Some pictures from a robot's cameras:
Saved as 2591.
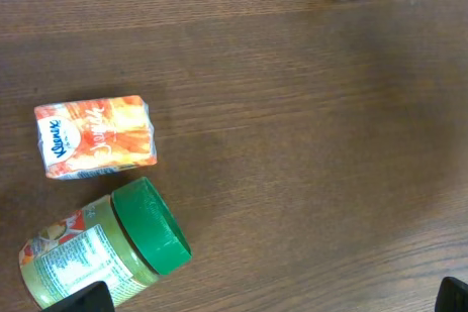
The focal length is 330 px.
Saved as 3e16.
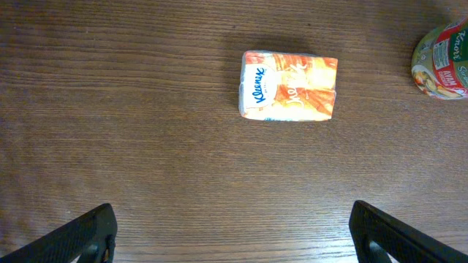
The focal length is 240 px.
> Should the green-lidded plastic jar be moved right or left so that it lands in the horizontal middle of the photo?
left
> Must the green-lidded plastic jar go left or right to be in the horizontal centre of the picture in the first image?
right
